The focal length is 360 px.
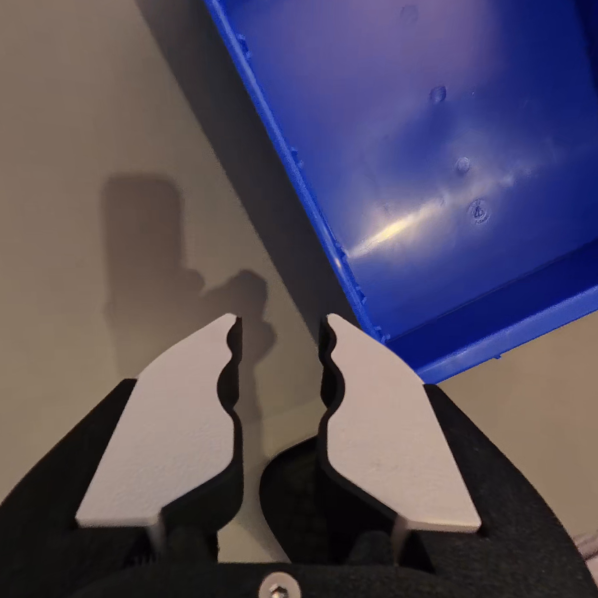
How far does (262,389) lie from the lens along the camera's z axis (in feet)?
0.885

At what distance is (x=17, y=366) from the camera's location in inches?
10.11

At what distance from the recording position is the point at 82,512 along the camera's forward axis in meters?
0.057

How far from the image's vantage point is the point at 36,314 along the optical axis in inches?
9.88

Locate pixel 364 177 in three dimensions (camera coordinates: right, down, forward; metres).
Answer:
(0.041, -0.075, 0.247)

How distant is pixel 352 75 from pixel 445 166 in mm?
79

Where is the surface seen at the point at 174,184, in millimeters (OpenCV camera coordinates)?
(-81, -71, 242)

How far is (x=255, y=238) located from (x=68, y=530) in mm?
211

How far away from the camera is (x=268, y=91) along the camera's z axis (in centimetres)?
23.6

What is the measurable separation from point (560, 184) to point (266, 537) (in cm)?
34.4

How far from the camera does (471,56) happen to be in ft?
0.781

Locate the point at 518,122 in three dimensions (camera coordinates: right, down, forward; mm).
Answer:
(134, -106, 246)

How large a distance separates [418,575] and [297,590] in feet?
0.057

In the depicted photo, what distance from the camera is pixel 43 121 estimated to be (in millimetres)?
232

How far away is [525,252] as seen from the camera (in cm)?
26.0

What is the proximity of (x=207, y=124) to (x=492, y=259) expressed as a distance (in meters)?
0.207

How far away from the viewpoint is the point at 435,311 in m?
0.265

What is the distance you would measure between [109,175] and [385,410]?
0.234 meters
